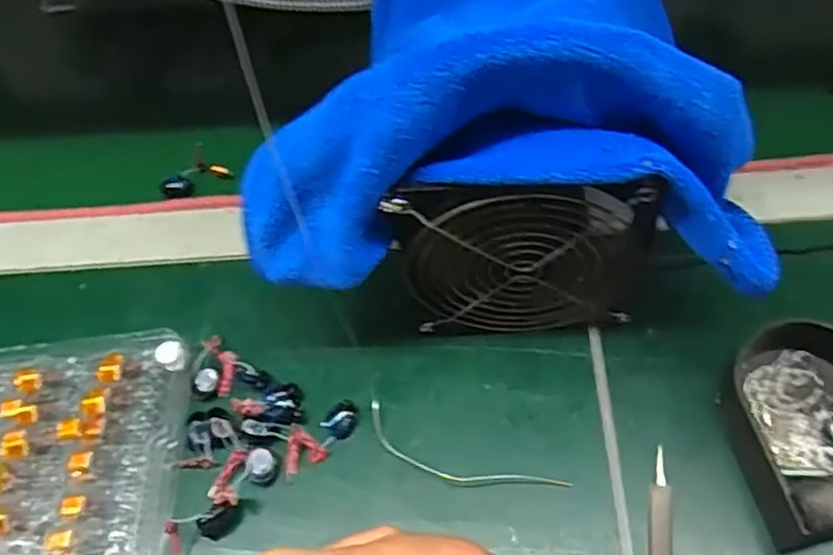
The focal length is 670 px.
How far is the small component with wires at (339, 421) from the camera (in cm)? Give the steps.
Edges: (358, 407), (321, 443)
Actual size: about 2.7 cm
Size in pixels = sqrt((358 - 321)^2 + (443 - 407)^2) = 52 px
Depth = focal length * actual size / size in pixels = 670 * 2.7 / 52 = 34.8 cm
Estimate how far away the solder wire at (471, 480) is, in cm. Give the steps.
Edges: (370, 400), (571, 487)
Actual size: about 11.0 cm
Size in pixels = sqrt((571 - 370)^2 + (487 - 400)^2) = 219 px
Depth = focal length * actual size / size in pixels = 670 * 11.0 / 219 = 33.7 cm
